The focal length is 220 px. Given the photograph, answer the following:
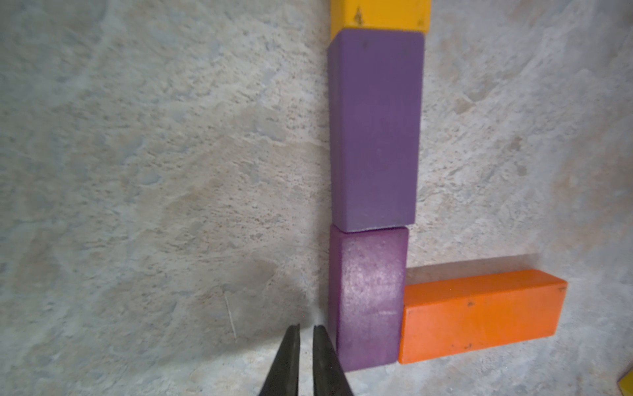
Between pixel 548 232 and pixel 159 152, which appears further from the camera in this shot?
pixel 548 232

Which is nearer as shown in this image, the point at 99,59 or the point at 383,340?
the point at 99,59

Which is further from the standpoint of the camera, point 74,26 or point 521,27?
point 521,27

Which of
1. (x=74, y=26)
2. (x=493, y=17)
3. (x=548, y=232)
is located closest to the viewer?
(x=74, y=26)

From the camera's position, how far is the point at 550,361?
13.8 centimetres

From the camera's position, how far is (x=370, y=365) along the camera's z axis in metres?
0.095

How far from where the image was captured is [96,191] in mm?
73

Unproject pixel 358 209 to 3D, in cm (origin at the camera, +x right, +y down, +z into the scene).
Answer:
(1.8, 0.1, 7.8)

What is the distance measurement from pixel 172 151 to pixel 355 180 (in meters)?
0.063

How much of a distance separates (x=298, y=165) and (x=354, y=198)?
0.024 meters

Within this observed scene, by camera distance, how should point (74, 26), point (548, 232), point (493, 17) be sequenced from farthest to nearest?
point (548, 232)
point (493, 17)
point (74, 26)

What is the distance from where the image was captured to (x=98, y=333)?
0.083m

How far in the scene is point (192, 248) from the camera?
0.083 meters

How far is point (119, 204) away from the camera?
0.075 m

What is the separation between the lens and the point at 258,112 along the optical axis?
0.254ft

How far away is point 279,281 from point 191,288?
3.4cm

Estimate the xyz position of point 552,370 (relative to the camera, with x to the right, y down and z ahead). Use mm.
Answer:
(157, 96, 140)

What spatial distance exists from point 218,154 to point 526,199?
0.142 m

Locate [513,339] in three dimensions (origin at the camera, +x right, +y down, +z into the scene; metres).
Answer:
(0.100, 0.060, 0.107)

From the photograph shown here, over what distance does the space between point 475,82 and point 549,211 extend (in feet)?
0.251

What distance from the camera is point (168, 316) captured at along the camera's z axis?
8.7 cm

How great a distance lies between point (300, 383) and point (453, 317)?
7.6 centimetres

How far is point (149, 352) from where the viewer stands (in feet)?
0.289

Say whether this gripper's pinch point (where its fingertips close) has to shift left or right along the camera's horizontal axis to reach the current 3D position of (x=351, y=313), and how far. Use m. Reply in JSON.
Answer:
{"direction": "right", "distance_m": 0.017}

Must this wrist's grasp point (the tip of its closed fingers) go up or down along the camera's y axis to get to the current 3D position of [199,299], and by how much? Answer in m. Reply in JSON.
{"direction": "up", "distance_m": 0.017}

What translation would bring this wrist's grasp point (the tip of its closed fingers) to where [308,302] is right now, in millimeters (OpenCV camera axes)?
(0, -12, 2)

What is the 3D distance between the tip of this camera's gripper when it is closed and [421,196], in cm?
7.4
